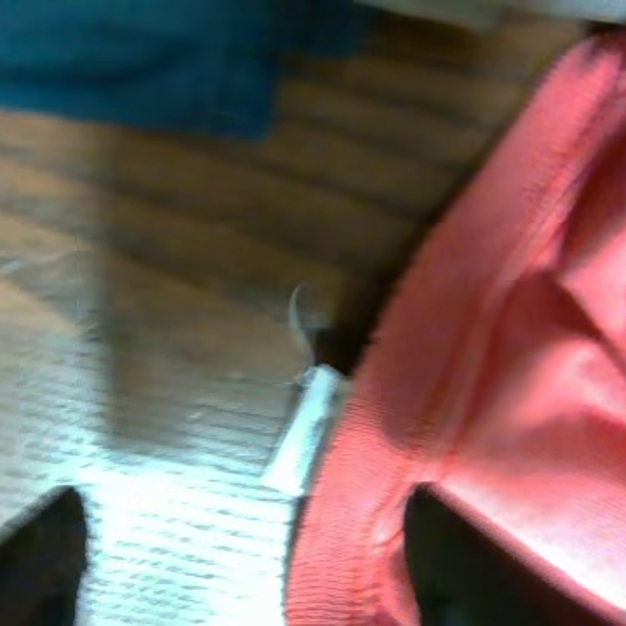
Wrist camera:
Give the depth of the red fabric at pixel column 576, row 392 relative to the camera. Reply in plain English.

I'd estimate 12.2 centimeters.

does the gripper need to shift left to line up with the red fabric at pixel column 576, row 392
Write 1 for yes and 0 for no.

0

